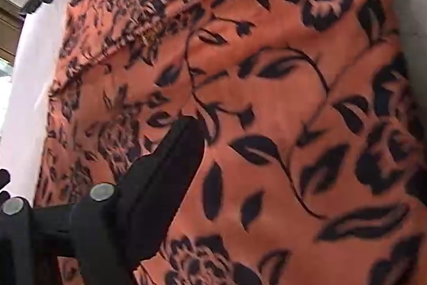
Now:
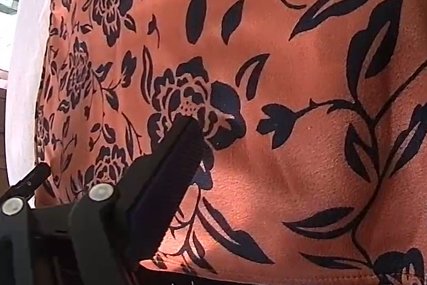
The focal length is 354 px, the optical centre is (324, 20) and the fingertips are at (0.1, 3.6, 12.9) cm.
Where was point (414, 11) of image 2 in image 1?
out of view
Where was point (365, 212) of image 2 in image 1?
out of view
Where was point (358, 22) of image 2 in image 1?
[379, 250]
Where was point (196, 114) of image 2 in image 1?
out of view
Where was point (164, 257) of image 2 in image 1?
out of view
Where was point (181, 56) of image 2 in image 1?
[199, 228]
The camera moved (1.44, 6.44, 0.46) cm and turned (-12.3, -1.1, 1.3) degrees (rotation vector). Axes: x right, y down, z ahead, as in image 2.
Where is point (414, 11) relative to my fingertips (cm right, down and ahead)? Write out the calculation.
Match in image 1: out of view, so can't triangulate
Estimated depth ≈ 12.6 cm
Right of the camera = (x − centre x) × depth / focal length = (414 − 324) × 12.6 / 354 = 3.2 cm
Down from the camera = (y − centre y) × depth / focal length = (11 − 20) × 12.6 / 354 = -0.3 cm
Offset = (right, down, depth) − fingertips = (3.2, -0.3, 12.6) − (0.1, 3.6, 12.9) = (3.1, -3.9, -0.3) cm
Is that point where the fingertips would close? no
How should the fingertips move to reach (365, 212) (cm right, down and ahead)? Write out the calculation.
Match in image 1: out of view, so can't triangulate
Estimated depth ≈ 11.8 cm
Right of the camera ≈ 1.5 cm
Down from the camera ≈ 7.2 cm
Offset = (right, down, depth) − fingertips = (1.5, 7.2, 11.8) − (0.1, 3.6, 12.9) = (1.4, 3.6, -1.1) cm
Is that point where the fingertips would close? no
